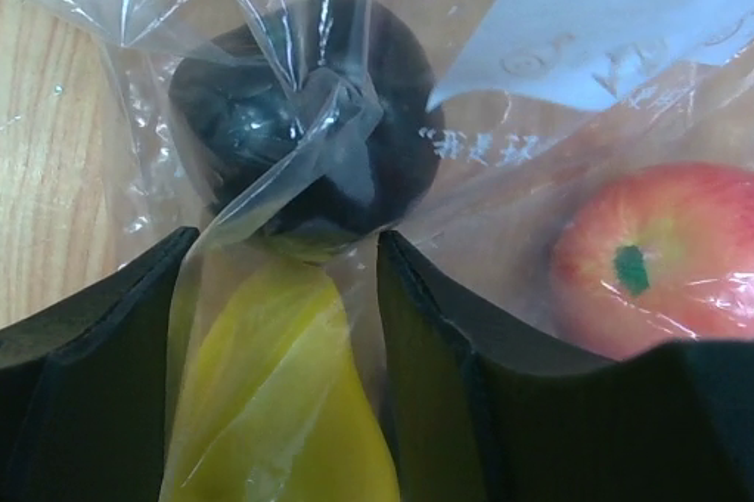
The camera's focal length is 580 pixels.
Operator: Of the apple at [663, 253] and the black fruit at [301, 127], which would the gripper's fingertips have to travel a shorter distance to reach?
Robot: The black fruit
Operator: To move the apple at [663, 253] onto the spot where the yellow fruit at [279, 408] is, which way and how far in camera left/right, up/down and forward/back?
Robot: Left 4.0 inches; down 1.3 inches; back 0.8 inches
